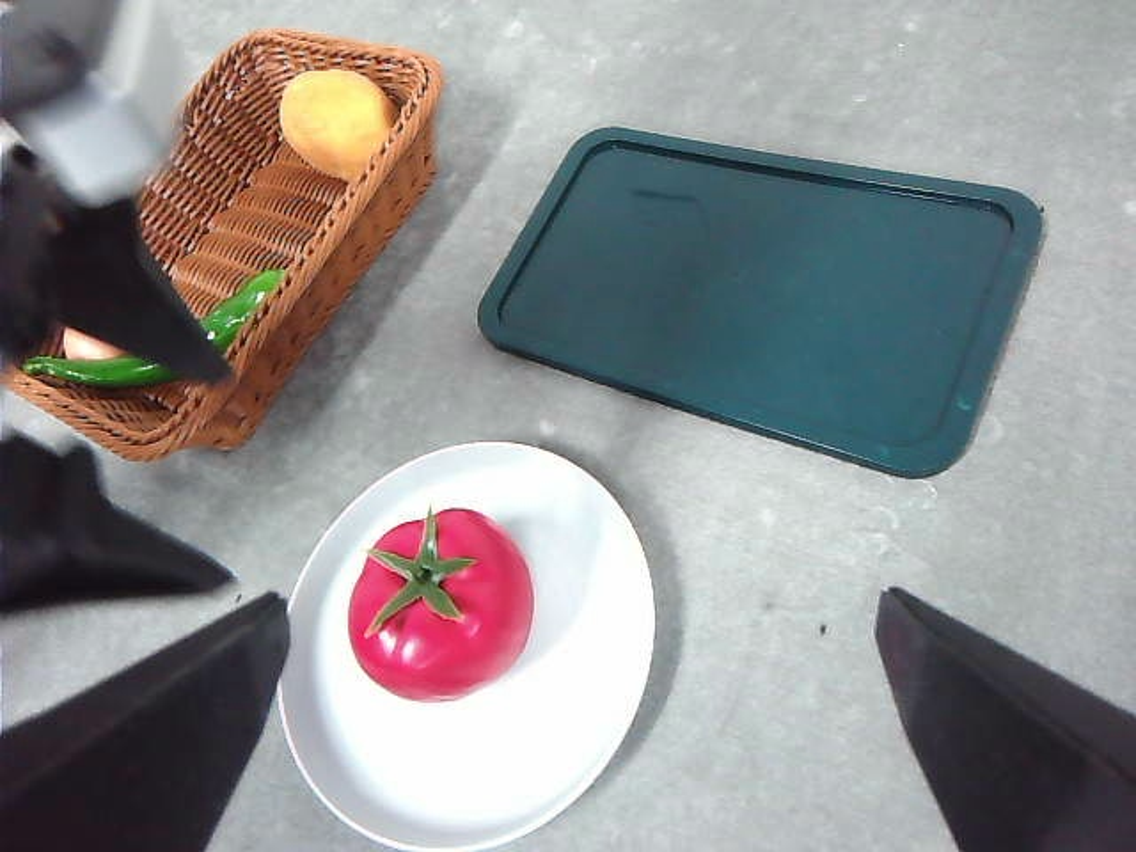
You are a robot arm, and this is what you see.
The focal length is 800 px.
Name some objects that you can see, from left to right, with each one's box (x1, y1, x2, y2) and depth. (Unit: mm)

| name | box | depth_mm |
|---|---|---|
| brown wicker basket | [9, 30, 442, 460] | 569 |
| green chili pepper | [21, 270, 284, 387] | 468 |
| white plate | [279, 444, 655, 850] | 351 |
| yellow orange fruit | [279, 69, 398, 181] | 481 |
| red tomato | [348, 509, 532, 701] | 322 |
| dark green tray | [479, 130, 1042, 477] | 401 |

